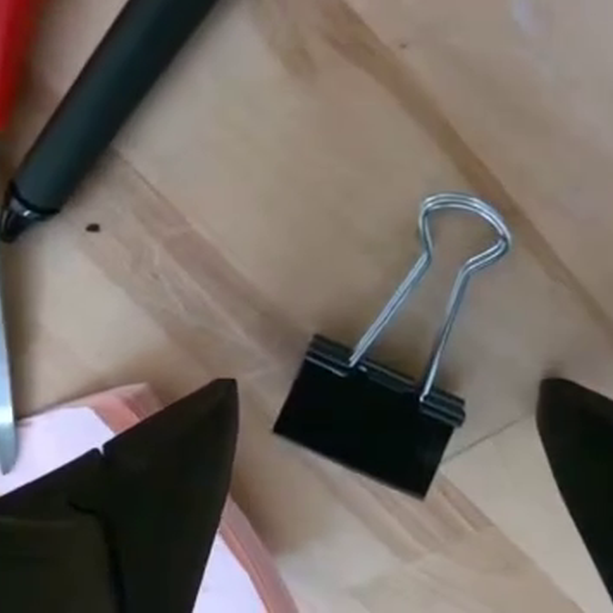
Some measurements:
Measured at the fingertips, my distance to the black binder clip at (x=372, y=412) is 0.9cm.
